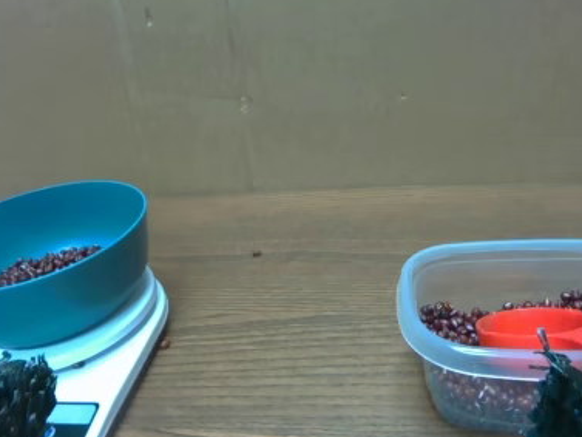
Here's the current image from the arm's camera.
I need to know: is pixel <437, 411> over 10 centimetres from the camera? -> yep
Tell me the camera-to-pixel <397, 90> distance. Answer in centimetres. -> roughly 56.8 centimetres
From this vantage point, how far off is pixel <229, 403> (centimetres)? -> roughly 33.8 centimetres
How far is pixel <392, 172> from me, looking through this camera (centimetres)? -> roughly 61.1 centimetres
